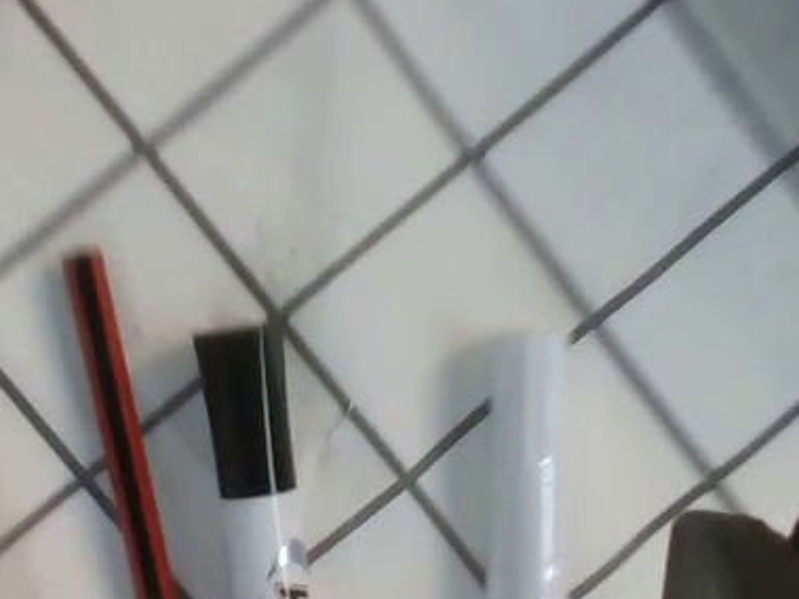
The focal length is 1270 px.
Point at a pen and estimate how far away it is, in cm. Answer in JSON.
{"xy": [241, 363], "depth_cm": 22.5}
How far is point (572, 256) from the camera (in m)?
0.241
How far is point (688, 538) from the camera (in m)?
0.111
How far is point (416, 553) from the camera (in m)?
0.244
